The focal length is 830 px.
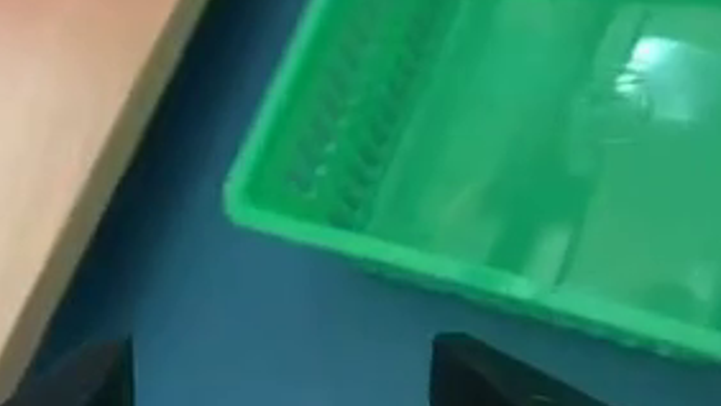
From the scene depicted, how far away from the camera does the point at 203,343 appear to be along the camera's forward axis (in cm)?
23.7

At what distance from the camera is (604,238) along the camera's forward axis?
8.75 inches

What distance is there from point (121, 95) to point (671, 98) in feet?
0.48

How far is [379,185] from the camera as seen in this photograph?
238mm

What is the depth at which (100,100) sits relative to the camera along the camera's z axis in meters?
0.23

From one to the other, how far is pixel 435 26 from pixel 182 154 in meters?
0.09

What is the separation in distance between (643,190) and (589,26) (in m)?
0.05

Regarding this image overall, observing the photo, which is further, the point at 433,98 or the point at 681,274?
the point at 433,98

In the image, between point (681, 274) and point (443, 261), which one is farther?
point (681, 274)

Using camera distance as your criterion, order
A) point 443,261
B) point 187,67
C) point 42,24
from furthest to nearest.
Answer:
point 187,67, point 42,24, point 443,261

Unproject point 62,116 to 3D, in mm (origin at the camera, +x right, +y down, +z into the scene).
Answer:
(-84, -25, 226)

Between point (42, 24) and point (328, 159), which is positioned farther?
point (42, 24)

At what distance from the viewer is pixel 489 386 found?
0.299ft

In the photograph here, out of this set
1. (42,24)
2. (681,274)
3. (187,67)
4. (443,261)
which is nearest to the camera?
(443,261)

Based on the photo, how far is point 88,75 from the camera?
0.23 metres

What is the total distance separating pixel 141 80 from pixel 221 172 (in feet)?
0.15

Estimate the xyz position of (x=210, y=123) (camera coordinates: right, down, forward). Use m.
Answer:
(-0.050, -0.026, 0.272)

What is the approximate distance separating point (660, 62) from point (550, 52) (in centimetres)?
2.8

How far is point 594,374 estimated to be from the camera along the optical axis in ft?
0.69

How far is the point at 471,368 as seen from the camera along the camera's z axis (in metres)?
0.10

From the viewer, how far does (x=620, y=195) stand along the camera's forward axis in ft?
0.74

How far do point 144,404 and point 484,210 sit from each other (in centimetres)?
11.1

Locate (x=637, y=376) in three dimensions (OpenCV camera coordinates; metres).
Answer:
(0.063, 0.041, 0.206)
